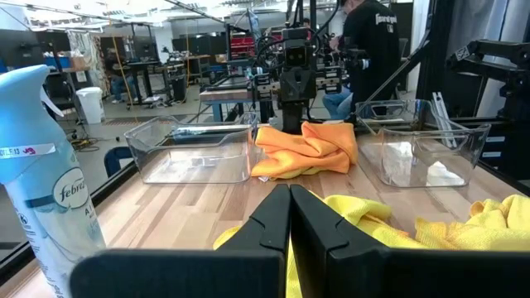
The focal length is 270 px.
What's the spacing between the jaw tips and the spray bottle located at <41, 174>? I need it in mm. 247 mm
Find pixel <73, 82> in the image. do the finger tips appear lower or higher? lower
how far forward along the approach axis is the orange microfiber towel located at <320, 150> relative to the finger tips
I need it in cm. 39.2 cm
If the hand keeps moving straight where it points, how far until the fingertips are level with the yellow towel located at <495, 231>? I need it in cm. 13.5 cm
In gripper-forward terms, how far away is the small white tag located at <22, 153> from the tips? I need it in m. 0.116 m
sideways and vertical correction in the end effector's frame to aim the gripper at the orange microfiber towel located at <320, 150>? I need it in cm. right 9.3 cm and down 11.9 cm
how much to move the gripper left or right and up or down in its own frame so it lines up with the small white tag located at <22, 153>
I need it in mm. left 220 mm and down 24 mm
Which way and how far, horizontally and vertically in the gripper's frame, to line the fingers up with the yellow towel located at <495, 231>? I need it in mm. right 227 mm and down 116 mm
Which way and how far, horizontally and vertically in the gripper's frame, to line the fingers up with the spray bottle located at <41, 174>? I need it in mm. left 212 mm and down 45 mm
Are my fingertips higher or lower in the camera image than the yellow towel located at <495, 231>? higher
